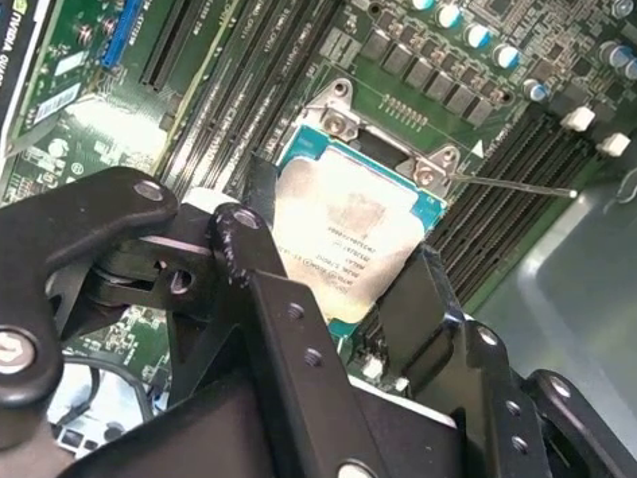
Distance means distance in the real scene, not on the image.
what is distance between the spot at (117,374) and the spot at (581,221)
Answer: approximately 24.3 cm
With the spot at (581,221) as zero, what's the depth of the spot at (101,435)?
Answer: approximately 7.5 cm
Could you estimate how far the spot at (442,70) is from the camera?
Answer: approximately 22.1 cm
